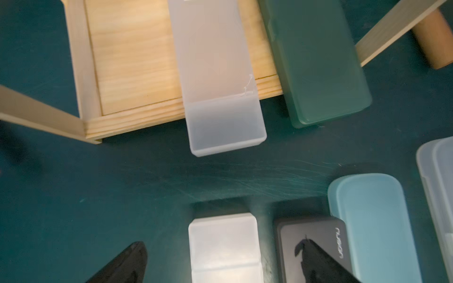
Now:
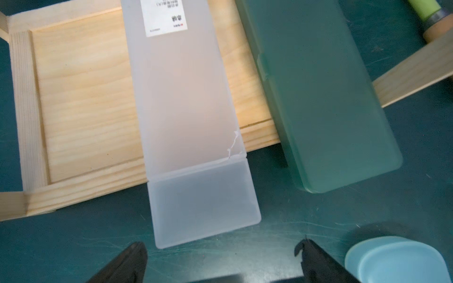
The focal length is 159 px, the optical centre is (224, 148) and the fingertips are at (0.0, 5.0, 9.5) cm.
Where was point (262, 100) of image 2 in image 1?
[270, 59]
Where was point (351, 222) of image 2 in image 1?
[335, 162]
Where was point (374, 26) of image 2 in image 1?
[366, 7]
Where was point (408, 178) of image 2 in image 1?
[381, 130]
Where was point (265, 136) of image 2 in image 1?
[271, 87]
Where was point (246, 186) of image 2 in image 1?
[257, 115]
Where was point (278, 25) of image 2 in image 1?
out of view
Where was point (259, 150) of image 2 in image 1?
[267, 100]
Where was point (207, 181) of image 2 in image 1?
[228, 109]
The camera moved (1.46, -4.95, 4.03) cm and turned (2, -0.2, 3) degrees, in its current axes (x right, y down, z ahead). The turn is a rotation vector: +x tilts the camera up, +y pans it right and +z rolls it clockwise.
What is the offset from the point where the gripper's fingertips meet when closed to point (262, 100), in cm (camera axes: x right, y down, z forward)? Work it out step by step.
In image 1: (270, 59)
Lens distortion: small, but non-square pixels can throw off triangulation
Estimated depth ~ 14.2 cm
Right of the camera ~ 3.5 cm
Down from the camera ~ -4.1 cm
Offset = (right, down, depth) - fingertips = (3.5, -4.1, 14.2) - (0.0, 5.0, 9.5) = (3.5, -9.1, 4.7) cm
Is that point where the fingertips would close? no
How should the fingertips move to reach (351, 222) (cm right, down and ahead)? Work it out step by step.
In image 1: (335, 162)
Lens distortion: small
Without the rotation = (335, 162) rotated by (-2, 0.2, -3) degrees = (337, 162)
Parallax in y = 162 - 222 = -60 px
Pixels from centre = 162 - 148 = 14 px
Depth = (focal length * move down - pixels from centre * move ahead) / parallax = (159 * (-4.95) - 14 * 4.03) / (-60) = (-787.05 - 56.42) / (-60) = -843.47 / (-60) = 14.1 cm
Right of the camera ~ 11.4 cm
Down from the camera ~ 6.2 cm
Offset = (right, down, depth) - fingertips = (11.4, 6.2, 14.1) - (0.0, 5.0, 9.5) = (11.4, 1.2, 4.6) cm
Is that point where the fingertips would close? no
